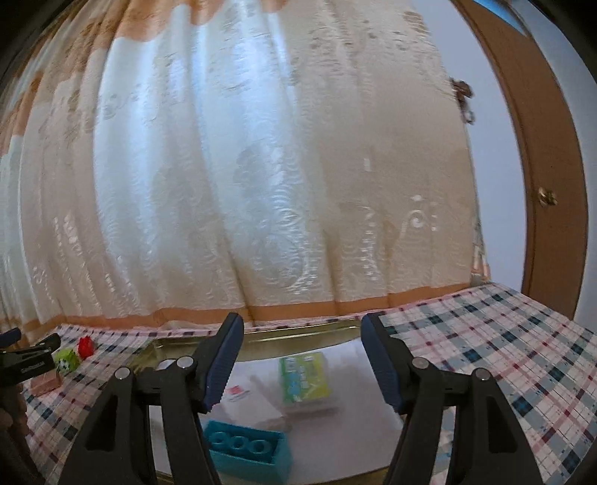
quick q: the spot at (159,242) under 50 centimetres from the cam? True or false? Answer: true
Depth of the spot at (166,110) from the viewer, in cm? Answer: 28.4 centimetres
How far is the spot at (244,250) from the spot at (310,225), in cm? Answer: 11.6 centimetres
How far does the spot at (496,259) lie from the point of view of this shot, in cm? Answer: 40.0 centimetres
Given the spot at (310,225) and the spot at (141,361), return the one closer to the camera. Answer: the spot at (141,361)
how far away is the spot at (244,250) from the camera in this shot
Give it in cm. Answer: 36.9 centimetres
